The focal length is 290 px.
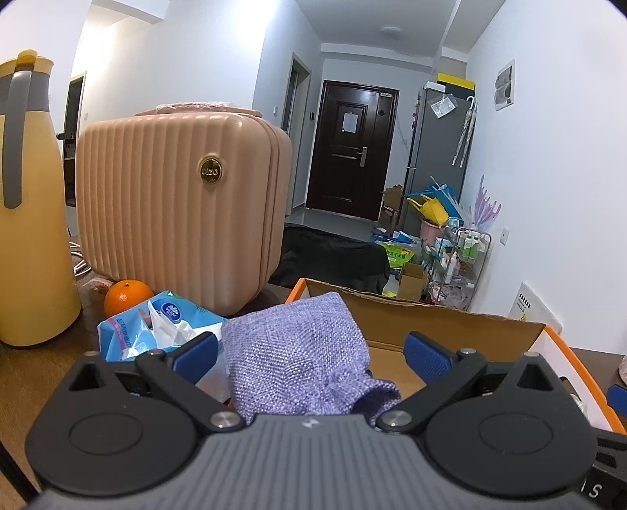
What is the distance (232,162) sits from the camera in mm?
262

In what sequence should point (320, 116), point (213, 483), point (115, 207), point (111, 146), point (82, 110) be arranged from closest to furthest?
point (213, 483) < point (111, 146) < point (115, 207) < point (82, 110) < point (320, 116)

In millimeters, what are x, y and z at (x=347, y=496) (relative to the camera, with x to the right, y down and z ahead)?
(6, 40, 38)

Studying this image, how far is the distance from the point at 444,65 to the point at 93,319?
150.82 inches

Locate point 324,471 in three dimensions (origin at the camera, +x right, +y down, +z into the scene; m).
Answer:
(0.002, 0.039, 0.044)

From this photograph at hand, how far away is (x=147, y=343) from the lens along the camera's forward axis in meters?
0.225

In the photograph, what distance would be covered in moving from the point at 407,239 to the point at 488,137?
120.5cm

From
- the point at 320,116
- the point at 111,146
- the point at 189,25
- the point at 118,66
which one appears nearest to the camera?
the point at 111,146

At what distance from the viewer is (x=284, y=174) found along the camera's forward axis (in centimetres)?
36.2

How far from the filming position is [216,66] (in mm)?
2180

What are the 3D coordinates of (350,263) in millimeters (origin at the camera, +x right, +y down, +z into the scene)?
(142, 2, 1094)

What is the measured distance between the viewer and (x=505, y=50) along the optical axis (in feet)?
4.516

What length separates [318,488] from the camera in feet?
0.132

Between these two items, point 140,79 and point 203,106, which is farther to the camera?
point 140,79

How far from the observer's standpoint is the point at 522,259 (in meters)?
1.193

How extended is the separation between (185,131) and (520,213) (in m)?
1.617

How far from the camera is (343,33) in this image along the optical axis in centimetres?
309.1

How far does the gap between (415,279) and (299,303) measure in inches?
73.07

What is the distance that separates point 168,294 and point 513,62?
226.4cm

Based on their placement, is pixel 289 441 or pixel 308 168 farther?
pixel 308 168

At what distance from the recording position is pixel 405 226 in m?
2.811

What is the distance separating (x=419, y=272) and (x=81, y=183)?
6.761 ft

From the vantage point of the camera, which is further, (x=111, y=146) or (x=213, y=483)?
(x=111, y=146)
